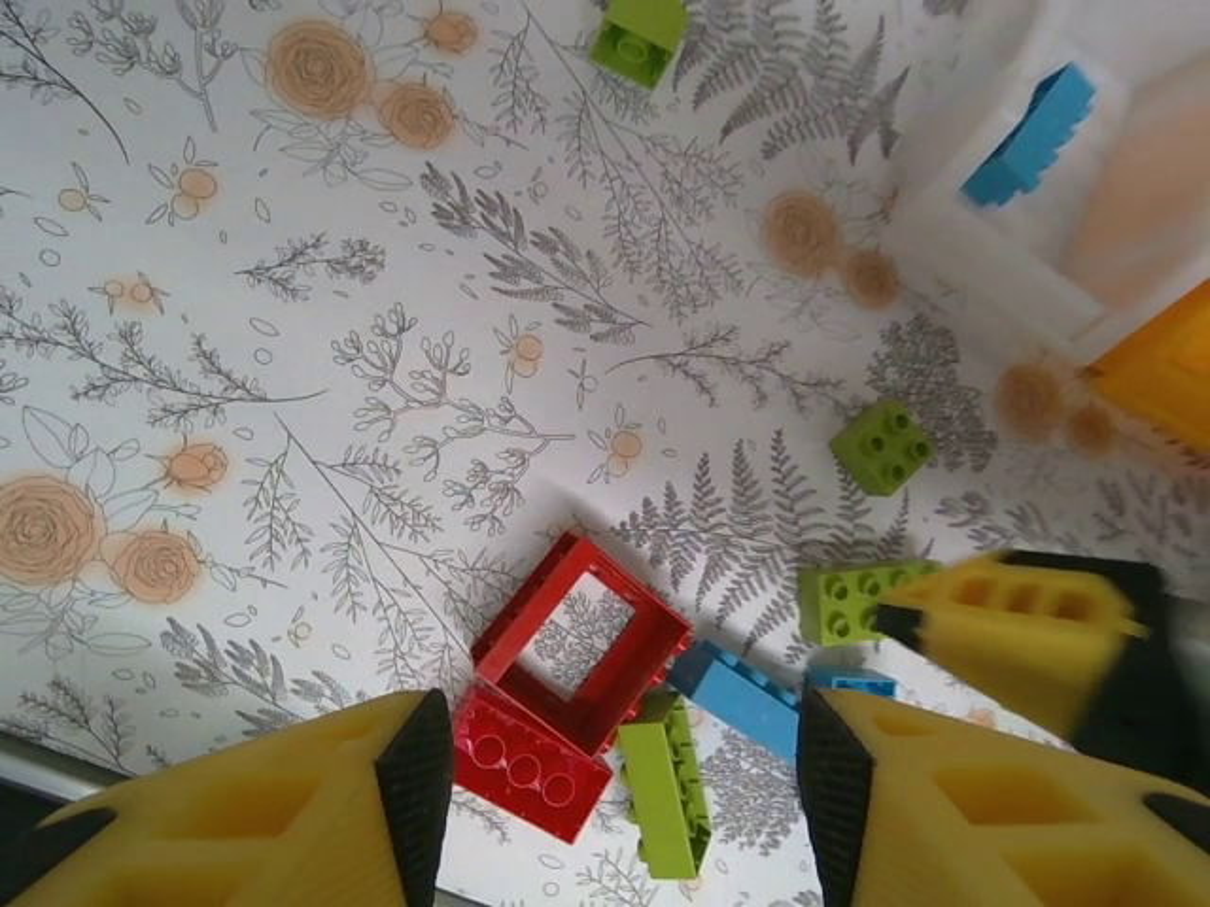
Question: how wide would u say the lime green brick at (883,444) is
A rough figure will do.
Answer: 0.04 metres

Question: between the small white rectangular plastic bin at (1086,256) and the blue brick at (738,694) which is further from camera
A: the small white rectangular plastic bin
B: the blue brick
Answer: A

